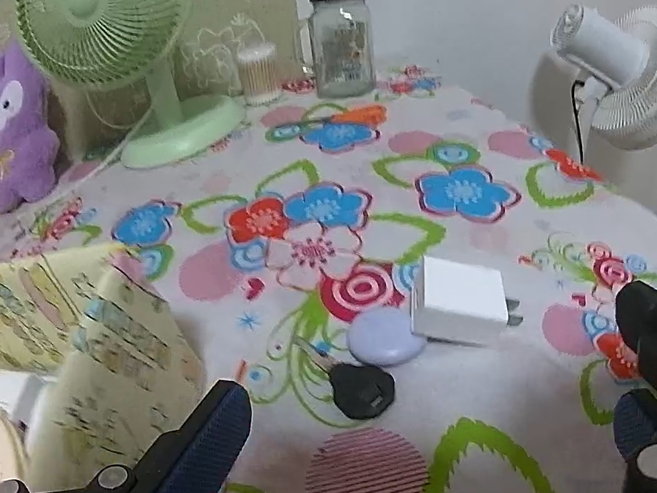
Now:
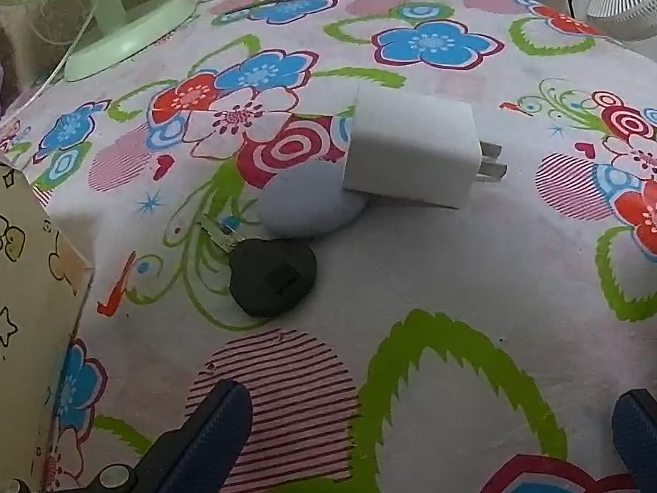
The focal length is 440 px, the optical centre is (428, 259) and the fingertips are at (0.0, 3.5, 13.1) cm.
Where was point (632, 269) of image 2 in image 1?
[604, 389]
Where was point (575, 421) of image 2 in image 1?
[562, 487]
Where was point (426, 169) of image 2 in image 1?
[469, 321]
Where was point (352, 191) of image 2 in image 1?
[417, 334]
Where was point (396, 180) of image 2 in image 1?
[448, 328]
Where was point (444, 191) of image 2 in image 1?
[481, 336]
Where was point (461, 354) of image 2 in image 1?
[493, 446]
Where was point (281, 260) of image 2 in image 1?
[370, 381]
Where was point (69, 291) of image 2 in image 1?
[193, 388]
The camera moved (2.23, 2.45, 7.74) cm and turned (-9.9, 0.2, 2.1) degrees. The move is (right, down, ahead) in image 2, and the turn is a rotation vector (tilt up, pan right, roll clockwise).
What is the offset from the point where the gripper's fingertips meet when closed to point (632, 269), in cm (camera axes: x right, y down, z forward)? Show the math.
In image 1: (604, 389)
Lens distortion: too large to triangulate
Depth ≈ 14.2 cm
Right of the camera ≈ 7.1 cm
Down from the camera ≈ 0.3 cm
Offset = (right, down, depth) - fingertips = (7.1, 0.3, 14.2) - (0.0, 3.5, 13.1) = (7.1, -3.2, 1.1) cm
Between the fingers? no
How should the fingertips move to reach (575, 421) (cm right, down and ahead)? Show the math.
In image 1: (562, 487)
Lens distortion: too large to triangulate
Depth ≈ 11.1 cm
Right of the camera ≈ 4.1 cm
Down from the camera ≈ 4.5 cm
Offset = (right, down, depth) - fingertips = (4.1, 4.5, 11.1) - (0.0, 3.5, 13.1) = (4.1, 1.0, -2.0) cm
Between the fingers? maybe
